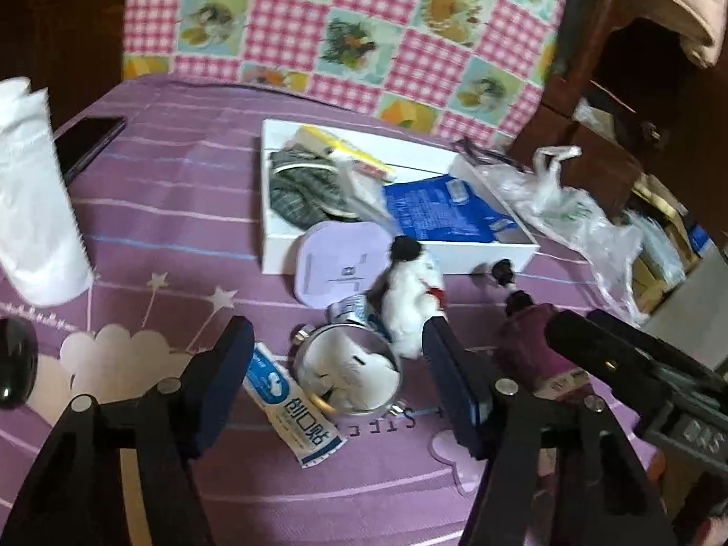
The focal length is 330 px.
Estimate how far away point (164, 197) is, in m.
0.264
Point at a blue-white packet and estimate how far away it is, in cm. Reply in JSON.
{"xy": [293, 411], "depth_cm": 15.2}
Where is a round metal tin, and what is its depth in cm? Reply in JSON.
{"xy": [351, 372], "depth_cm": 16.9}
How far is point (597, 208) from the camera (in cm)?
32.0
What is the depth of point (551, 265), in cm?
34.4
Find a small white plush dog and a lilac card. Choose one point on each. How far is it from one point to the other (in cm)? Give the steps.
Small white plush dog: pixel (409, 300), depth ≈ 18.1 cm
Lilac card: pixel (335, 263), depth ≈ 20.2 cm
Offset in the image plane ≈ 4.7 cm
Depth offset = 20.2 − 18.1 = 2.1 cm
Distance = √(offset in the image plane² + depth offset²) = √(4.7² + 2.1²) = 5.1 cm
